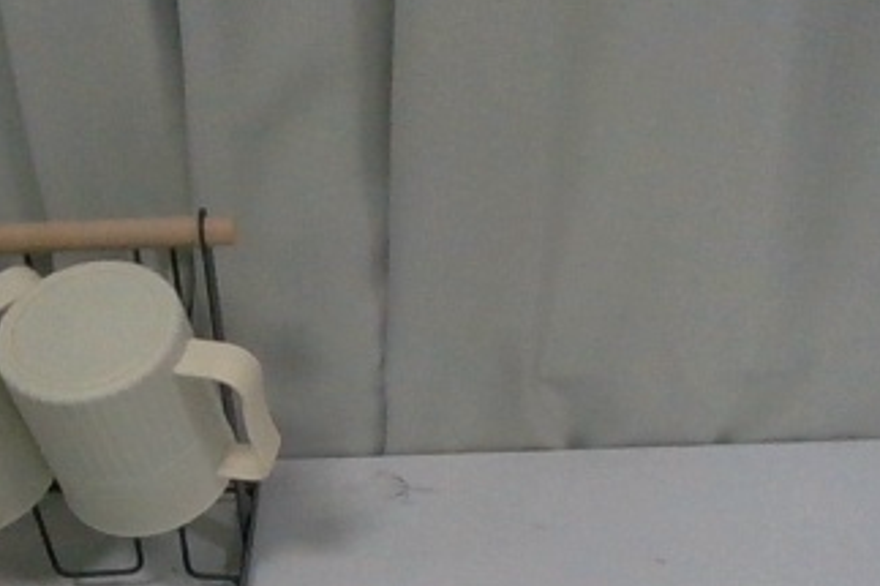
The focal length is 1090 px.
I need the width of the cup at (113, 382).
8.1 cm
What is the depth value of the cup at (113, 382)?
40.9 cm
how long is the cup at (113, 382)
11.8 cm
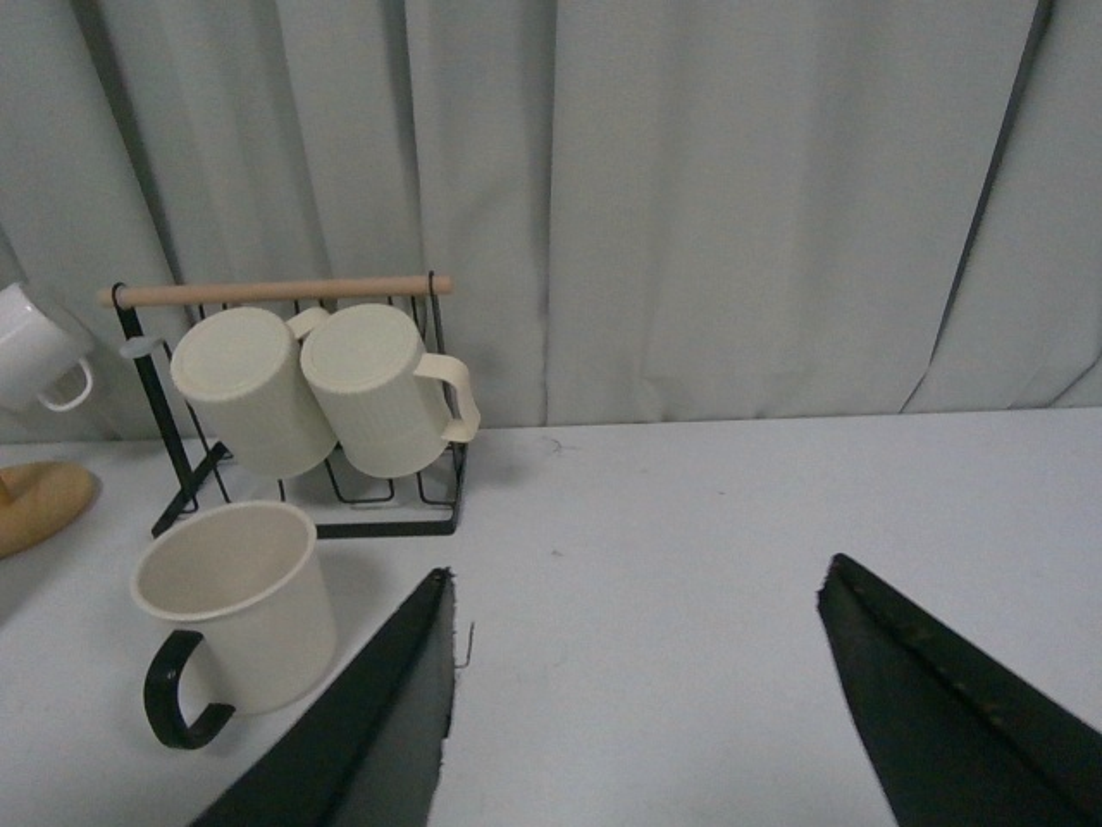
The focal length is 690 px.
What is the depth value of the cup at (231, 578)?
41.7 cm
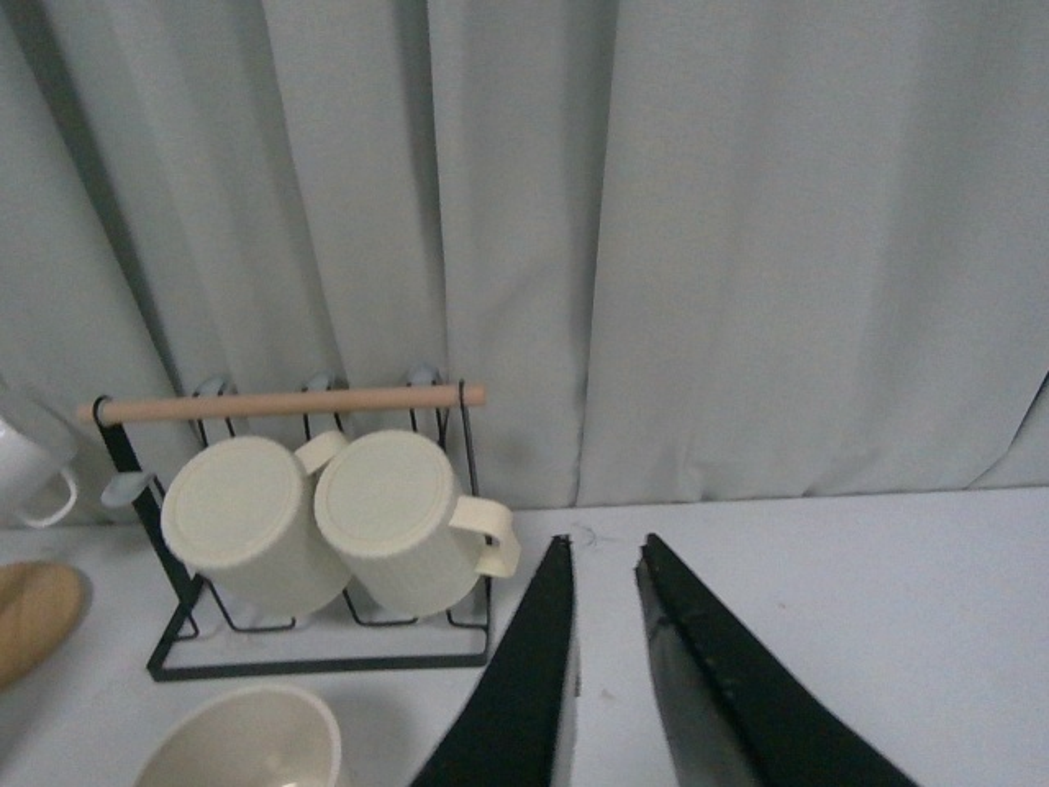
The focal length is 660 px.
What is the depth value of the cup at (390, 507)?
33.6 cm
